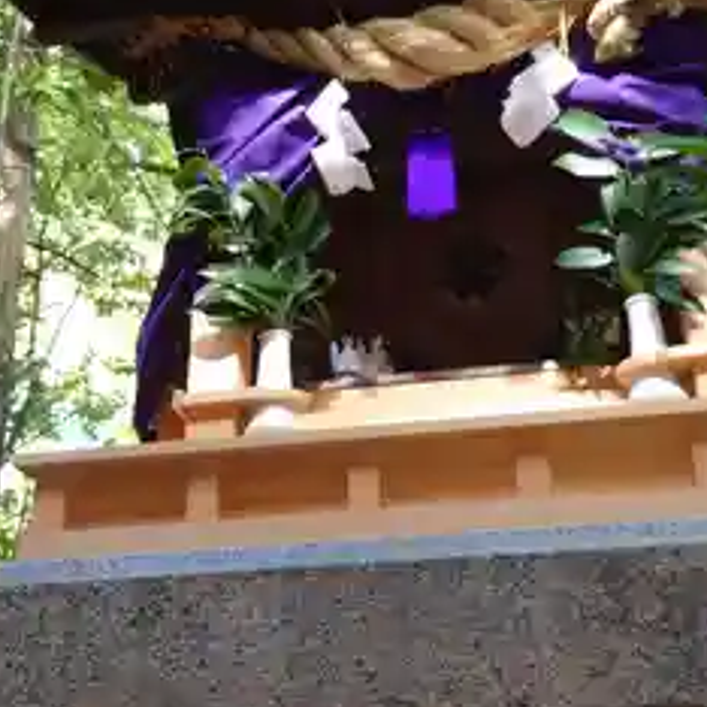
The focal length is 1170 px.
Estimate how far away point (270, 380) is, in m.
2.826
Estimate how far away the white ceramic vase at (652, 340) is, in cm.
264.3
